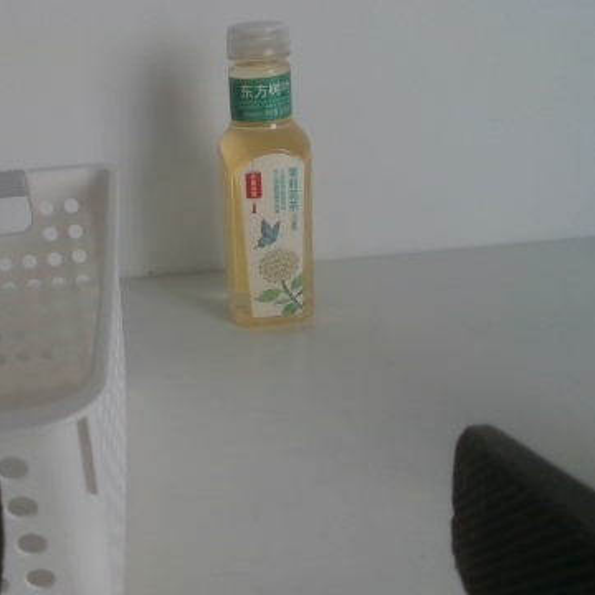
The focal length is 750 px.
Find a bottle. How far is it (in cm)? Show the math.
Location: (263, 147)
Edge pixels: (221, 175), (310, 173)
Size in pixels = √((310 - 221)² + (175 - 173)²) = 89 px
Physical size ≈ 5.9 cm
Distance from the camera = focal length × physical size / size in pixels = 750 × 5.9 / 89 = 49.7 cm
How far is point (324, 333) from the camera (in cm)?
54.5
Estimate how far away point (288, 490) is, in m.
0.389
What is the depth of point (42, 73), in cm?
56.8
